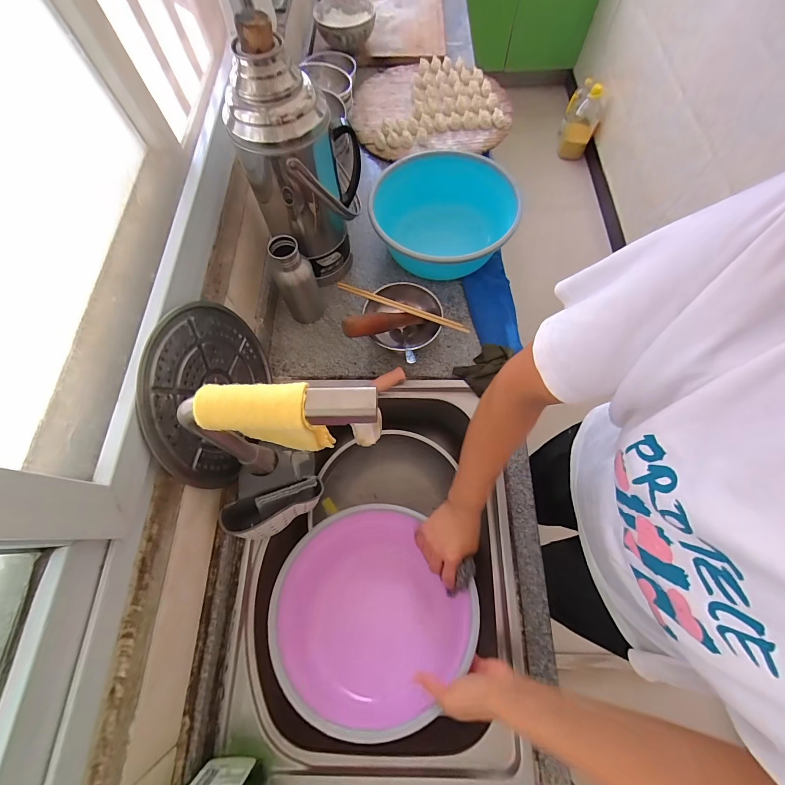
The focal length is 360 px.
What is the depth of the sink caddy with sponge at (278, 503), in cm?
54.4
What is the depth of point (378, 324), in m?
0.62
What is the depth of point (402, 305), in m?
0.65
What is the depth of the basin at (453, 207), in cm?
74.6
